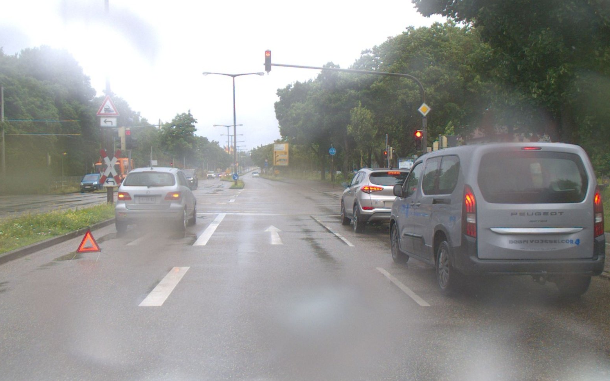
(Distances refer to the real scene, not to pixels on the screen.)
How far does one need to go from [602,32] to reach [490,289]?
1296 cm

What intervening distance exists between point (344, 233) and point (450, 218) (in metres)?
8.52

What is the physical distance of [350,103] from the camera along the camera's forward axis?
2425 inches

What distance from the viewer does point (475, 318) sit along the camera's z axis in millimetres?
7172

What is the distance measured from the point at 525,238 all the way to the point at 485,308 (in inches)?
35.7

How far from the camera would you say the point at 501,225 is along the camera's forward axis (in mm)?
7284

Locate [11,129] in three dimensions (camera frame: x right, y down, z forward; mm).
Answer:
(-35354, -6957, 75088)

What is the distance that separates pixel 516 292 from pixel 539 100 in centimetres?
1176

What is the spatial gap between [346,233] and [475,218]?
8.67 meters

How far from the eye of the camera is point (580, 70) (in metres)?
16.7

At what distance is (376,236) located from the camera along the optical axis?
52.0ft

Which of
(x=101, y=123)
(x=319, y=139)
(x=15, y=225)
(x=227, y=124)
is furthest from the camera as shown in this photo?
(x=319, y=139)

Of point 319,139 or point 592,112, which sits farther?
point 319,139

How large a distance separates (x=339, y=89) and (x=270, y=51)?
35458 mm

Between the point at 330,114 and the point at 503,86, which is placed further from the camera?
the point at 330,114

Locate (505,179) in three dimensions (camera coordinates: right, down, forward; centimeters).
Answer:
(227, -12, 723)

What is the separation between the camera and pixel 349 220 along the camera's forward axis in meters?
15.9

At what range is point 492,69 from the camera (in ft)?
64.5

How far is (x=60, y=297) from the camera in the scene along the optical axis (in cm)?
1070

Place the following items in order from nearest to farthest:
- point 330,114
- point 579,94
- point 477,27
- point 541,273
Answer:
point 541,273, point 579,94, point 477,27, point 330,114

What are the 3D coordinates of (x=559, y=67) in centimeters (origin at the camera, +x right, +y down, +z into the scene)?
(687, -317, 1716)

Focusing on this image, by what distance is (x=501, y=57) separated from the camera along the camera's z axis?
18983 millimetres

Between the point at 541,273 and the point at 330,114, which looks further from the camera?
the point at 330,114
